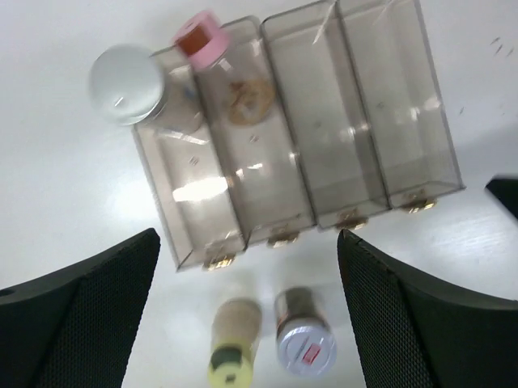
Q: Is the grey cap near (125, 82) right of the gripper or left of it? Tell me briefly.
A: Left, that's it.
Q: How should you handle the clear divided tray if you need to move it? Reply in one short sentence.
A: Grip it gently and keep it level so that nothing in it tips or slides out.
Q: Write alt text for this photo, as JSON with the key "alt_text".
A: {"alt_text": "A robot's black gripper above a pale surface with a clear divided tray and several small capped containers."}
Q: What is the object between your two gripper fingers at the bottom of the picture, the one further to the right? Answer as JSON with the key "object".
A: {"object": "small container with a pale, silvery round cap"}
Q: gripper has to go right for the point near (306, 347)? Answer yes or no.
A: Yes.
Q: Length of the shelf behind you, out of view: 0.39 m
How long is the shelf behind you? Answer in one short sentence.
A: The shelf behind me is 0.39 m long.
Q: Find: distance between gripper tips and the yellow-capped bottle near (231, 356). Tell me briefly.
A: About 223 mm.
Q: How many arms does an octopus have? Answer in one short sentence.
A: An octopus has eight arms.
Q: Estimate the left/right move needed to align the gripper with the pink-capped bottle near (200, 38). Answer in a sentence.
A: It comes to 48 mm left.
